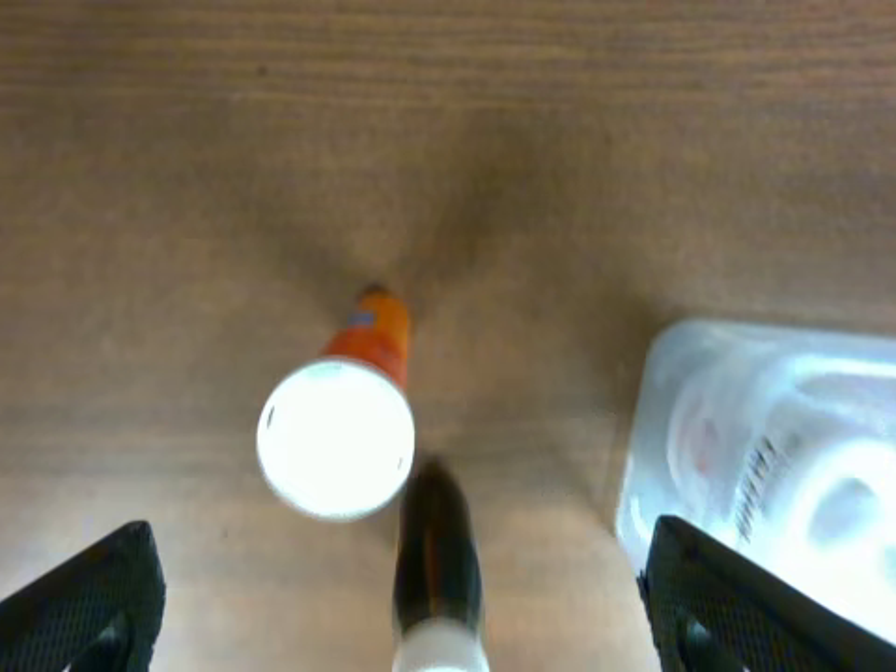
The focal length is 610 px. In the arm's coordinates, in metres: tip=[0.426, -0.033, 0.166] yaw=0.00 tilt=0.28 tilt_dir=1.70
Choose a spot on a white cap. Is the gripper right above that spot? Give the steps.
White cap: pixel (335, 422)
Spot straight below the gripper: (411, 462)
Error right in the image ≈ -0.016 m
Error up in the image ≈ 0.009 m
Image right, in the arm's axes = (cos(yaw), sin(yaw)) = (cos(0.00), sin(0.00)) = (1.000, 0.000)
Image up, in the arm's axes = (-sin(yaw), cos(yaw)) = (0.000, 1.000)
Move = error right × image right + error up × image up = -0.016 × (1.000, 0.000) + 0.009 × (0.000, 1.000) = (-0.016, 0.009) m
Target = tip + move = (0.426, -0.033) + (-0.016, 0.009) = (0.410, -0.024) m
Length of the move = √((-0.016)² + 0.009²) = 0.018 m
Lined up (within 0.02 m)? 0.018 < 0.02, so yes
